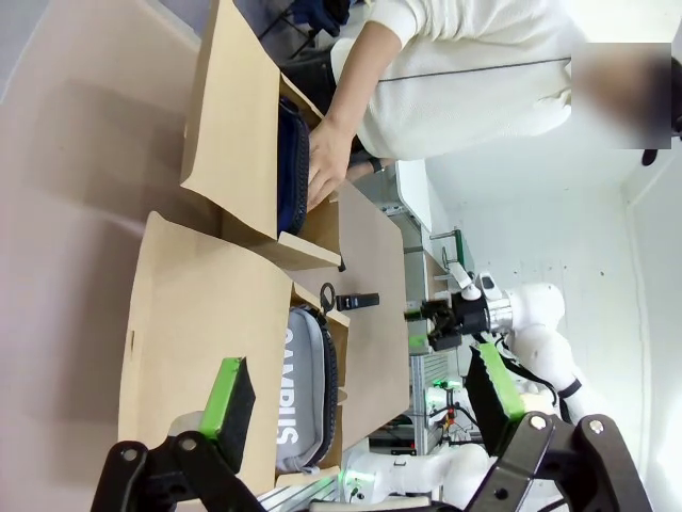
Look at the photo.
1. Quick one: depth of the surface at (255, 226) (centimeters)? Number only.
38.4
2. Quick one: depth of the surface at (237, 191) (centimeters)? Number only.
34.0
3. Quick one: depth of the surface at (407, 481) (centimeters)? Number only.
92.8
